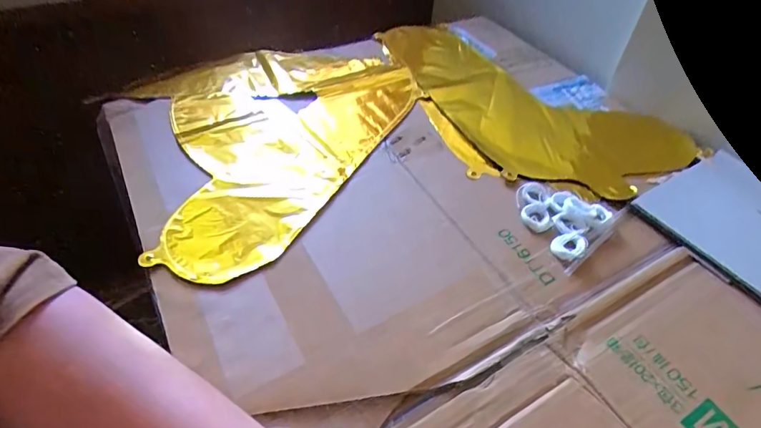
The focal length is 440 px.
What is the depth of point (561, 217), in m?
0.41
